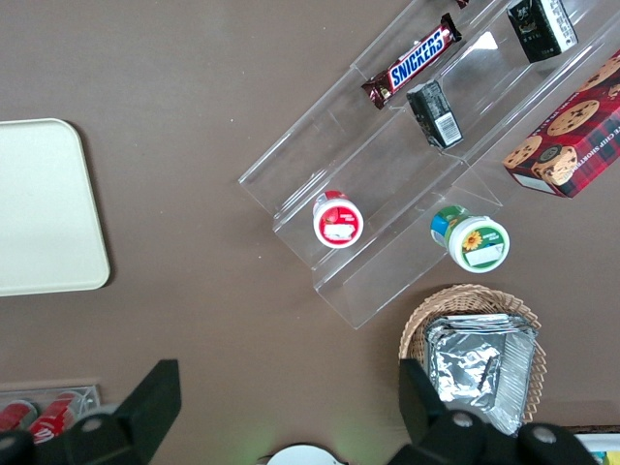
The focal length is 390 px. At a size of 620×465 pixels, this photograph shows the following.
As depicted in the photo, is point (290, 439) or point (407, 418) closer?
point (407, 418)

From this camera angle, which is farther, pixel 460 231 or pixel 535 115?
pixel 535 115

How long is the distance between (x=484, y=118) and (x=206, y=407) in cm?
63.6

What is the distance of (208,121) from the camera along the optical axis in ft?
1.751

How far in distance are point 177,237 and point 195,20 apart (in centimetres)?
29.8

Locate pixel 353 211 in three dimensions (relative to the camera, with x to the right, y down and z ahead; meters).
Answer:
(0.037, -0.018, 0.388)

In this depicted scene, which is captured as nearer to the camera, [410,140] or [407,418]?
[407,418]

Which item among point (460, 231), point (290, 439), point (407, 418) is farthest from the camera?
point (290, 439)

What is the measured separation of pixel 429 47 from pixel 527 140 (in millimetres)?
163

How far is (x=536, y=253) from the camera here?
609 millimetres

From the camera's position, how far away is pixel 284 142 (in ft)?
1.786

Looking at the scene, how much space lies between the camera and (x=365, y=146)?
1.803 ft

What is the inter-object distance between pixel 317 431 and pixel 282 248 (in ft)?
1.139

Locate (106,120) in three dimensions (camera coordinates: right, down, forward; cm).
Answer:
(-28.7, -14.9, 52.9)

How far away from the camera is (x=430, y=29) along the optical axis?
50.8 cm

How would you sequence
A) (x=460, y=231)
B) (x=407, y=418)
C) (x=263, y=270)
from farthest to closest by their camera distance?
(x=263, y=270)
(x=460, y=231)
(x=407, y=418)

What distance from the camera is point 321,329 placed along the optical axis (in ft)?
2.071

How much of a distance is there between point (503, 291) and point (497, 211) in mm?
144

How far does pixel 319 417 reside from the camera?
676 millimetres

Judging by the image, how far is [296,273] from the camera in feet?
1.978

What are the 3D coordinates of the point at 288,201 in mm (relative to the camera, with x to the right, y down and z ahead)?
(-41, -41, 565)

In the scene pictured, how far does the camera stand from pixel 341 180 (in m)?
0.564

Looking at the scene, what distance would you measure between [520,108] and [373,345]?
0.415m
